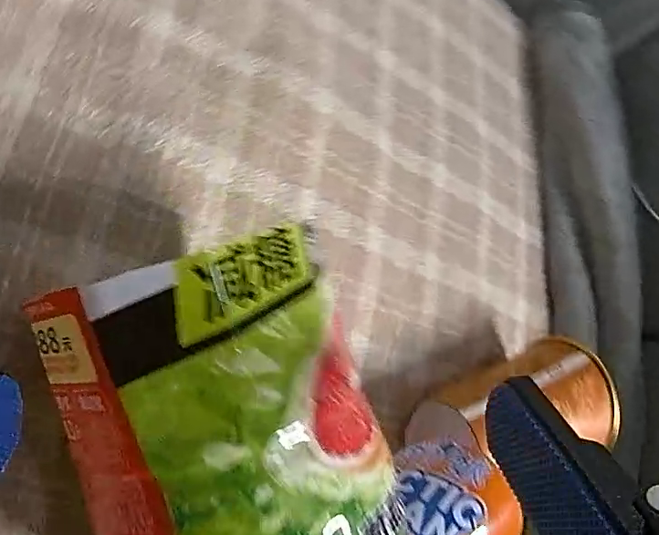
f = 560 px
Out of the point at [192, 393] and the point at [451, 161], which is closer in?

That's the point at [192, 393].

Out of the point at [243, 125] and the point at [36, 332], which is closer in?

That's the point at [36, 332].

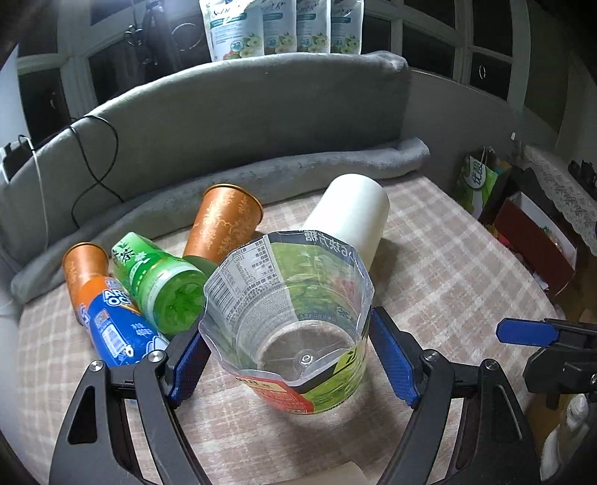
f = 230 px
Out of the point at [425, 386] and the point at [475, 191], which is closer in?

That's the point at [425, 386].

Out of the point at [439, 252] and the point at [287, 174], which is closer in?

That's the point at [439, 252].

